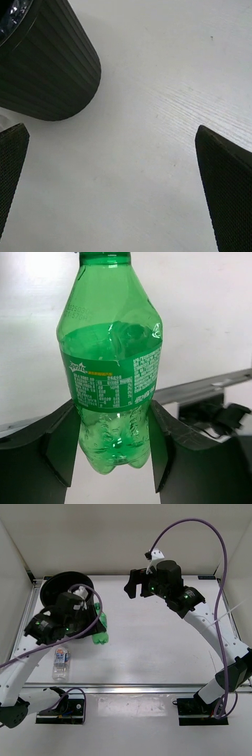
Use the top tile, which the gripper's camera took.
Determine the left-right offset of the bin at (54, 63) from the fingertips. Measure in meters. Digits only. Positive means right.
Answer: -0.085
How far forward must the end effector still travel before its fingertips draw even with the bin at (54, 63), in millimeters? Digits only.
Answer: 190
